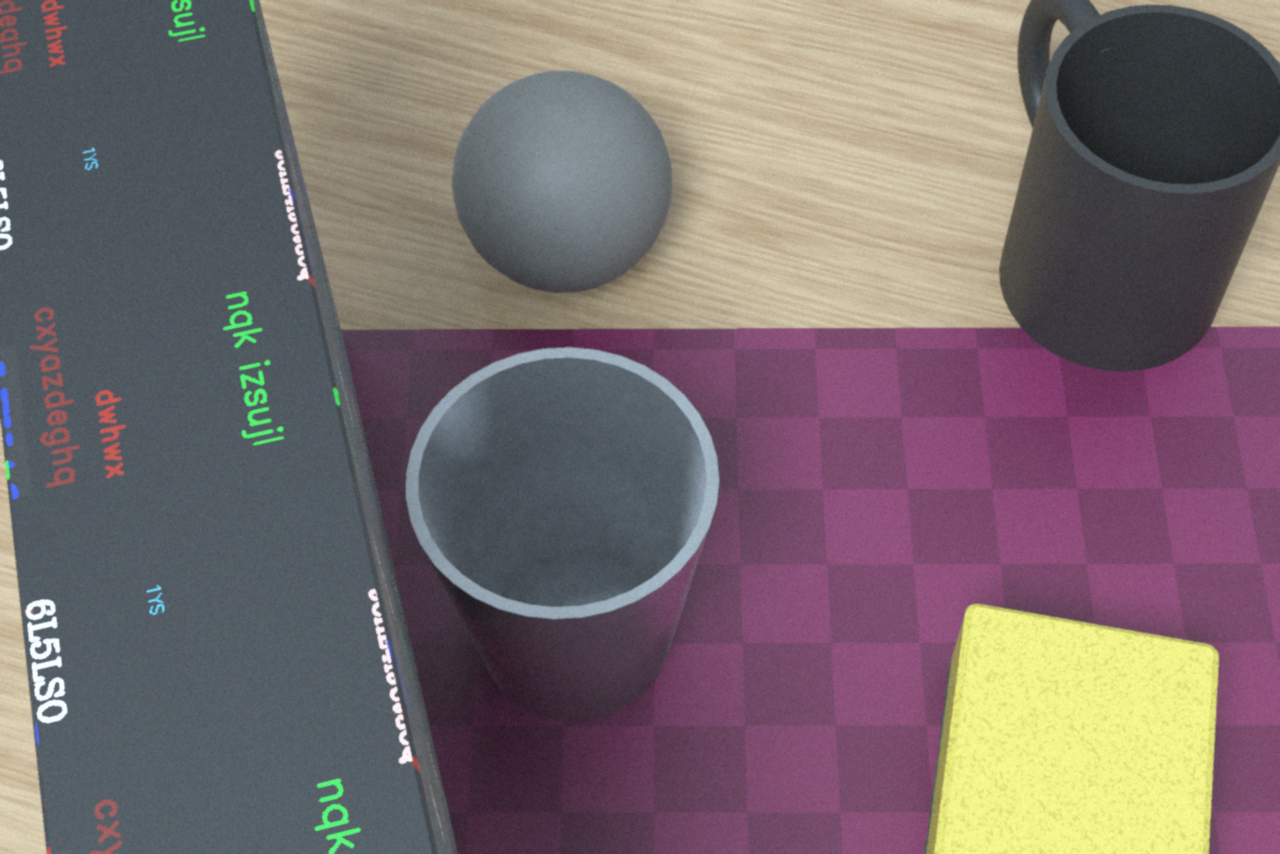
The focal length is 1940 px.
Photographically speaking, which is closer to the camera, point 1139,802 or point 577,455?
point 1139,802

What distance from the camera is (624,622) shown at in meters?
0.463

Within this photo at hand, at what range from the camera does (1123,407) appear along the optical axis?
581 millimetres

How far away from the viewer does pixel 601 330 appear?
0.598 metres

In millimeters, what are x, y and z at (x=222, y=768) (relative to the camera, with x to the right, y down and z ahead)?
(-65, 53, 302)

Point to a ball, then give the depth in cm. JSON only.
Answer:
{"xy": [562, 181], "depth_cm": 55.5}

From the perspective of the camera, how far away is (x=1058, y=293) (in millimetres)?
569

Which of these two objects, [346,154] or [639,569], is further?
[346,154]

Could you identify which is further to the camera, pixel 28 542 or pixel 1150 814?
pixel 1150 814

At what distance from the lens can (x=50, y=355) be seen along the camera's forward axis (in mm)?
343

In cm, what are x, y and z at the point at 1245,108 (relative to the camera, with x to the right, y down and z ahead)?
(17.4, -9.1, 55.7)

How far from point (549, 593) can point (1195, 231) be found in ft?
0.669

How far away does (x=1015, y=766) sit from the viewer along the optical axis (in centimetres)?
48.3

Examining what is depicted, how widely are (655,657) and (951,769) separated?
8.2 centimetres

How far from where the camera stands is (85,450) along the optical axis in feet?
1.090

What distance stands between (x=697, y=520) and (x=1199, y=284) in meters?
0.178

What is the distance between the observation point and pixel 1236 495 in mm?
565

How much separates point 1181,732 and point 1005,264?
0.552 ft
